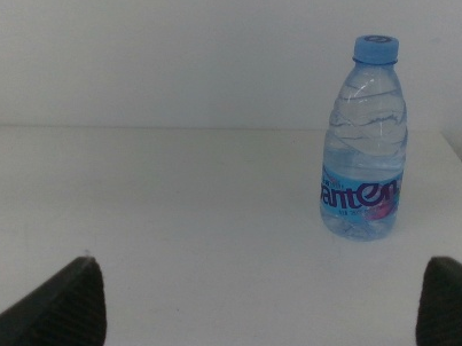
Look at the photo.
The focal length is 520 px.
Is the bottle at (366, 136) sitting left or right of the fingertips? right
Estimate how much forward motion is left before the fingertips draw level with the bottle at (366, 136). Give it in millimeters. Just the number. 285
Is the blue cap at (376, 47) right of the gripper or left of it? right
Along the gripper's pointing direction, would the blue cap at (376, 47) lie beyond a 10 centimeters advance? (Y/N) Y
